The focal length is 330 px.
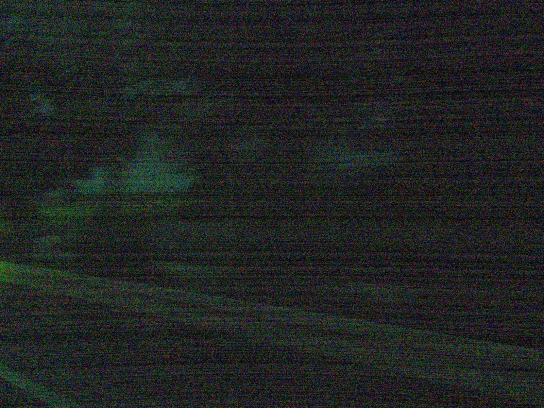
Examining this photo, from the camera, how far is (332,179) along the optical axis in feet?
16.4

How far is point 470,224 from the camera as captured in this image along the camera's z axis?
3.98 m

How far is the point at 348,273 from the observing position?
38.7ft

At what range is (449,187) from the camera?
4.18 metres

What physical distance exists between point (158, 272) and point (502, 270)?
7.43 m

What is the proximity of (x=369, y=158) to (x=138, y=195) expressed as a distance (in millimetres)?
5671

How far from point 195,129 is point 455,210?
4926 millimetres

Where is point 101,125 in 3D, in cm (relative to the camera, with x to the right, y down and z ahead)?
(-415, -182, 792)

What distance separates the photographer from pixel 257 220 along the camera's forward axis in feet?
18.5

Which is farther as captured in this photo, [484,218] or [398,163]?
[398,163]

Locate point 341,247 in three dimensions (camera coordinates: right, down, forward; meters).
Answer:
(1.02, 0.62, 5.02)

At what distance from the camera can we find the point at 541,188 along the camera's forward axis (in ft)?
11.9

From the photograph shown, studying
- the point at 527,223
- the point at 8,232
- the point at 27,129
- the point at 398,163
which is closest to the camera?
the point at 527,223

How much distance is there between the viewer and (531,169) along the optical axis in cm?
364

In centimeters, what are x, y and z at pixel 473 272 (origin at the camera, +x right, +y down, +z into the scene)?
(230, 76, 394)

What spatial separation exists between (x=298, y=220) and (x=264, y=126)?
1.79 meters

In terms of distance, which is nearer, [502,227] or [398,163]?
[502,227]

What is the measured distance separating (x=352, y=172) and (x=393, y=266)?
1.38m

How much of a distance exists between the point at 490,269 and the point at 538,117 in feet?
5.27

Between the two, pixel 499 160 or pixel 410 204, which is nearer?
pixel 499 160

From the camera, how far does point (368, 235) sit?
4.80 metres

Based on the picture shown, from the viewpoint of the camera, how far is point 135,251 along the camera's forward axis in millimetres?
8406

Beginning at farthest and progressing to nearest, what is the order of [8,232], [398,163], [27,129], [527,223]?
[8,232] → [27,129] → [398,163] → [527,223]
